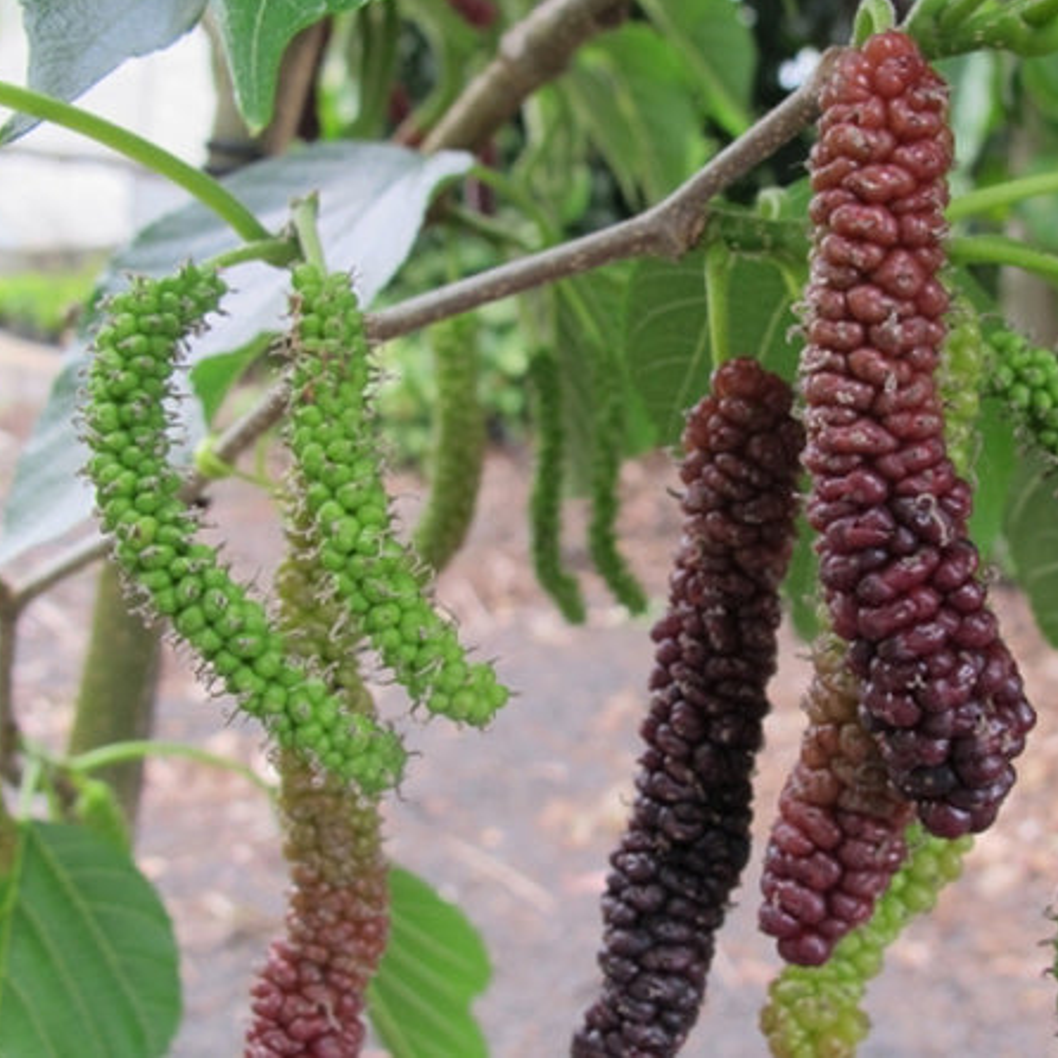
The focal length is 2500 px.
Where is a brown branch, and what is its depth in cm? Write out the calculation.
Position in the image: (515, 278)
Edges: (17, 591), (829, 65)
Span in pixels = √((829 - 17)² + (591 - 65)²) = 967 px
Actual span ≈ 11.2 cm
Depth = focal length × actual span / span in pixels = 2500 × 11.2 / 967 = 29.0 cm
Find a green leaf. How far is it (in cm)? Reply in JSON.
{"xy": [252, 304], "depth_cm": 32.8}
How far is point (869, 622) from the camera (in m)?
0.236
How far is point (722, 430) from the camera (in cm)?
26.9
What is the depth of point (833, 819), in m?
0.251
